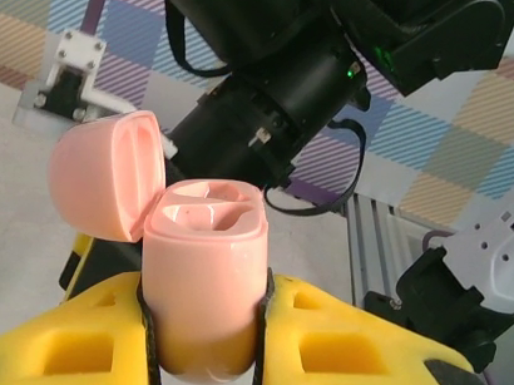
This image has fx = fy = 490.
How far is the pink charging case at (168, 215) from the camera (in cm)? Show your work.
Actual size ≈ 4.4 cm
Endpoints: (104, 119), (255, 345)
Apparent size = sqrt((255 - 104)^2 + (345 - 119)^2) = 272 px
Depth = focal length * actual size / apparent size = 490 * 4.4 / 272 = 7.9 cm
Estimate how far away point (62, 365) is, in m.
0.069
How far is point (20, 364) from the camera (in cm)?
6.1
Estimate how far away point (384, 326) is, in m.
0.069
